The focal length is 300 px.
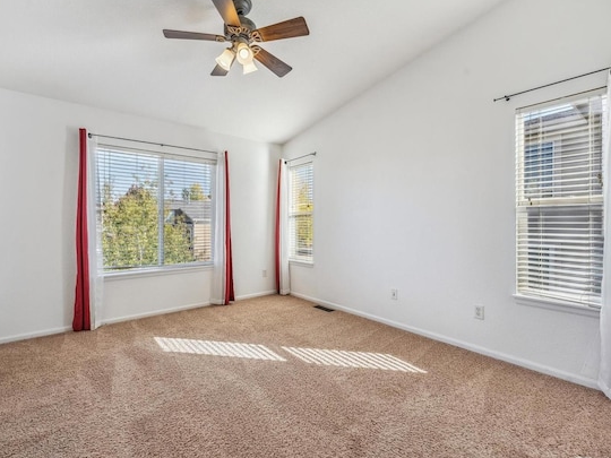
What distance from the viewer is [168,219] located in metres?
4.06

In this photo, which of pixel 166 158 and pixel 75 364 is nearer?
pixel 75 364

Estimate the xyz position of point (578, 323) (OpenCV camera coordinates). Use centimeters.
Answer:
(206, 72, 244)

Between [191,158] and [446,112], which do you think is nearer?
[446,112]

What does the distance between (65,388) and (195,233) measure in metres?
2.48

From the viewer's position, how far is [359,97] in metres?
4.04

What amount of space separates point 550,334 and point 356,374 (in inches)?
62.4

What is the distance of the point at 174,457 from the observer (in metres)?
1.51

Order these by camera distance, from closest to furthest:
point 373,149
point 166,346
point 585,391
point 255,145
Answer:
point 585,391 < point 166,346 < point 373,149 < point 255,145

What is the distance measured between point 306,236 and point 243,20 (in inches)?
127

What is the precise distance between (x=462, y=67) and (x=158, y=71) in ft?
9.92

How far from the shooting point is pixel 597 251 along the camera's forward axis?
2.42 meters

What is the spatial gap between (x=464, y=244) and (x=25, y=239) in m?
4.48

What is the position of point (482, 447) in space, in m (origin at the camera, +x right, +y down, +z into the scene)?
(0.94, 1.17, 1.68)

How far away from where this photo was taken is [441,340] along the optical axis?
10.5ft

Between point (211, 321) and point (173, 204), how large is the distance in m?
1.69

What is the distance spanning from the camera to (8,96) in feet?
9.55

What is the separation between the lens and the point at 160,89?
3286mm

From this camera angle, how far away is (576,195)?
251cm

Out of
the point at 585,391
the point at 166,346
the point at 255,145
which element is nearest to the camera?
the point at 585,391

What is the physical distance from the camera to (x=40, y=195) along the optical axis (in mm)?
3074

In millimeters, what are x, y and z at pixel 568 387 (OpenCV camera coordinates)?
(1917, 1164, 2353)

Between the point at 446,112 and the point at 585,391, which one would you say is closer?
the point at 585,391
